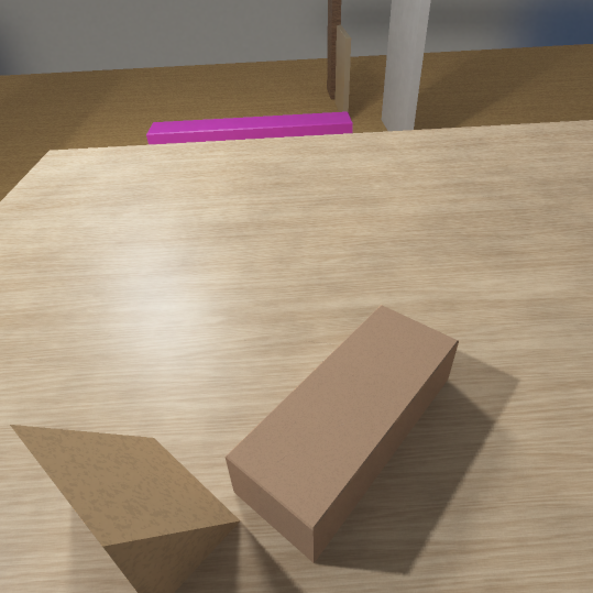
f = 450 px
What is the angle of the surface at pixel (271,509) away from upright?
0°

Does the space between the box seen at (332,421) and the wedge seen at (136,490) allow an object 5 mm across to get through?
yes

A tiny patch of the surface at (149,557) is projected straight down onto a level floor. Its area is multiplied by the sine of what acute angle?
0°

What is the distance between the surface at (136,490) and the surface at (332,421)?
100 mm

